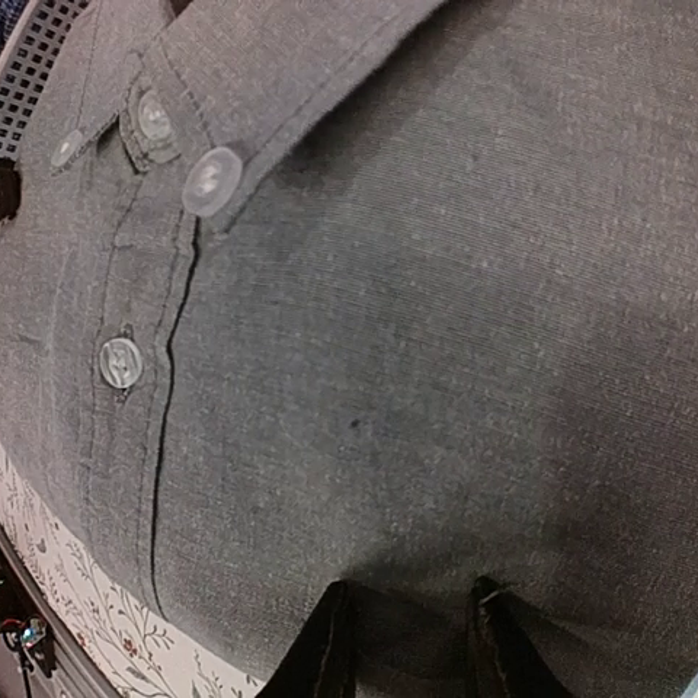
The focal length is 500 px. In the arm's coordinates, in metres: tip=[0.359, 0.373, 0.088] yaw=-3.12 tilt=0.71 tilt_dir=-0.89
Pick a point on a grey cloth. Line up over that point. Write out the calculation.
Grey cloth: pixel (514, 316)
Going straight down, the gripper lands at: (409, 600)
Gap right in the picture ≈ 0.025 m
Gap up in the picture ≈ 0.054 m
Picture right, in the arm's axes = (cos(yaw), sin(yaw)) = (cos(-3.12), sin(-3.12)) = (-1.000, -0.022)
Picture up, in the arm's axes = (-sin(yaw), cos(yaw)) = (0.022, -1.000)
Move = gap right × picture right + gap up × picture up = 0.025 × (-1.000, -0.022) + 0.054 × (0.022, -1.000) = (-0.024, -0.055) m
Goal = tip + move = (0.359, 0.373) + (-0.024, -0.055) = (0.335, 0.318) m
Length of the move = √((-0.024)² + (-0.055)²) = 0.060 m
Lined up before moving (within 0.02 m)? 0.060 ≥ 0.02, so no
